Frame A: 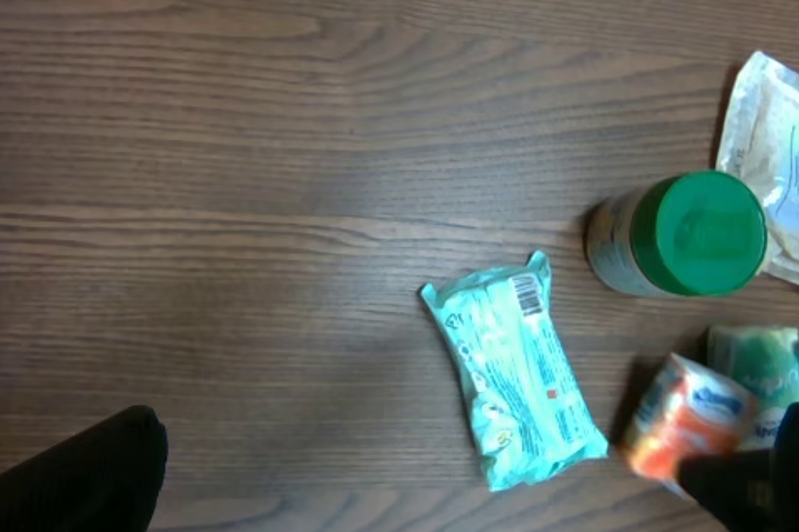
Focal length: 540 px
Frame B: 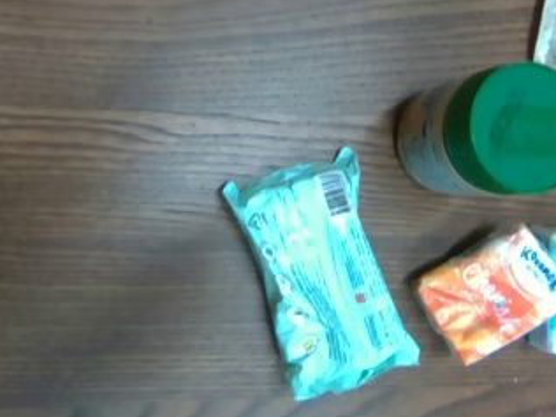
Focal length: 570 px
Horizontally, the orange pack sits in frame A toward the right.
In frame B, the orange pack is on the right.
